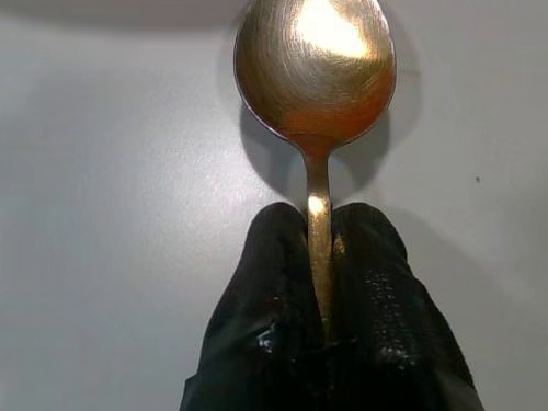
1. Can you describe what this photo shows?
A shiny, gold-toned spoon is held by its handle between two black gripper fingers. Its bowl points toward the top of the photo and catches a bright reflection. Behind it is a plain, light grey surface with soft shadows.
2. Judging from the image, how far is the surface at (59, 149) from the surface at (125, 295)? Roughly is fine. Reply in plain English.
4 centimetres
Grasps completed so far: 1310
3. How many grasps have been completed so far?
1310 grasps
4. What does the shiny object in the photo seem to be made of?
It seems to be made of metal.
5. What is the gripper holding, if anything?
The handle of a spoon
